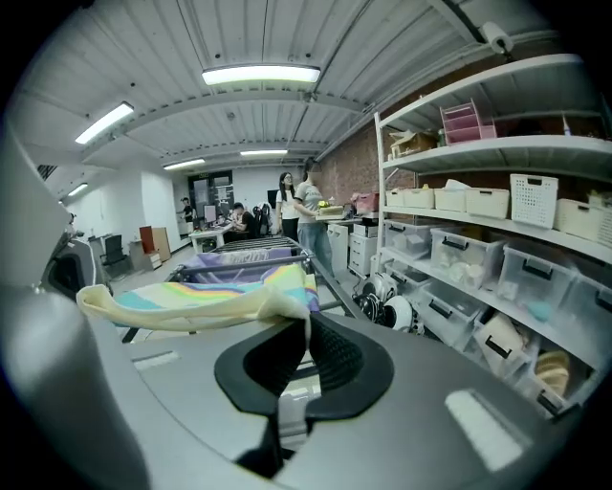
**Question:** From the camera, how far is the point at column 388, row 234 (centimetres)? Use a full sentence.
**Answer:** The distance between the lens and the point at column 388, row 234 is 126.3 centimetres.

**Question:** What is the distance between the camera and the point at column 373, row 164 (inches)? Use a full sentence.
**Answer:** The distance between the lens and the point at column 373, row 164 is 83.8 inches.

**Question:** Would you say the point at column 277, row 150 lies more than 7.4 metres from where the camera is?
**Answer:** No

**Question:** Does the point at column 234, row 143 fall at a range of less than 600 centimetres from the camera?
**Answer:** Yes

